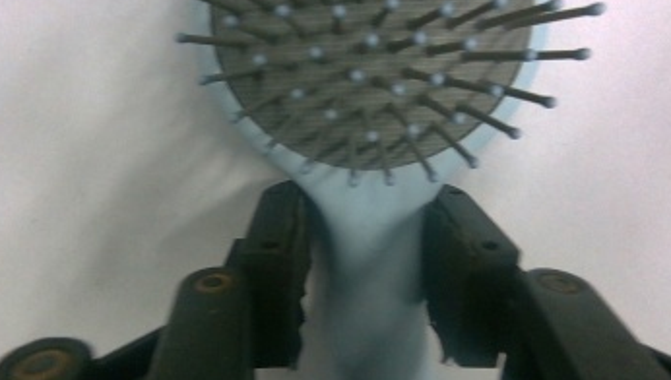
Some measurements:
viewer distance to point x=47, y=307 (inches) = 4.4
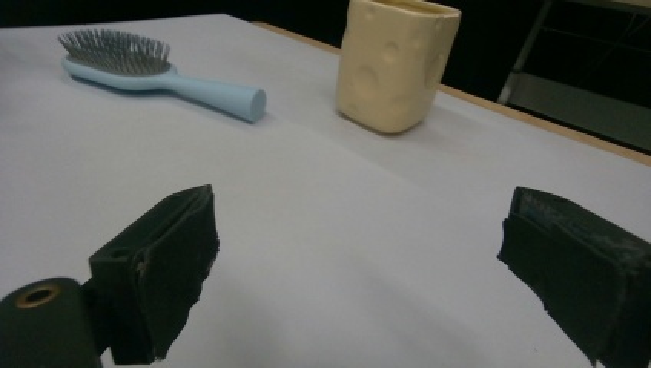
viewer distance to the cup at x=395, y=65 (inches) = 11.1
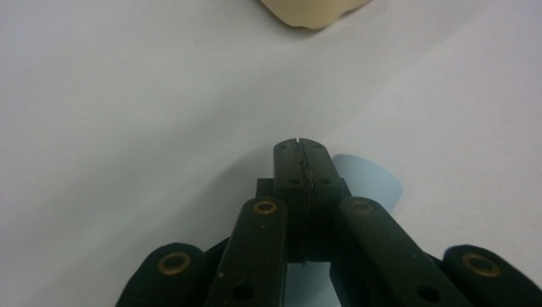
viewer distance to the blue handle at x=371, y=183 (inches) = 4.4
